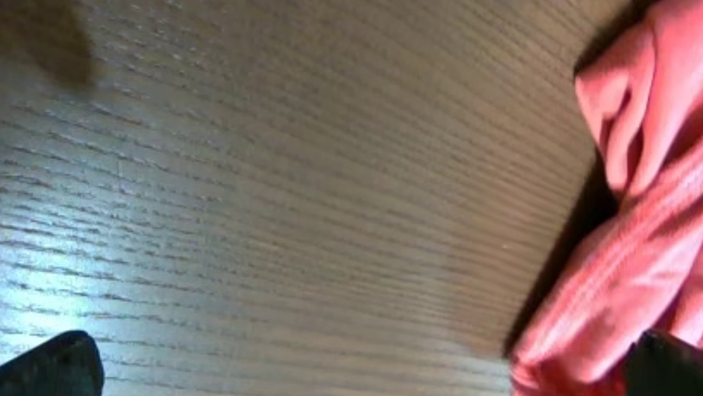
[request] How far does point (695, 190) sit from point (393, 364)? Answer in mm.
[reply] My estimate is 132 millimeters.
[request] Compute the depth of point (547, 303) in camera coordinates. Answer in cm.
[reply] That's 23.8 centimeters.
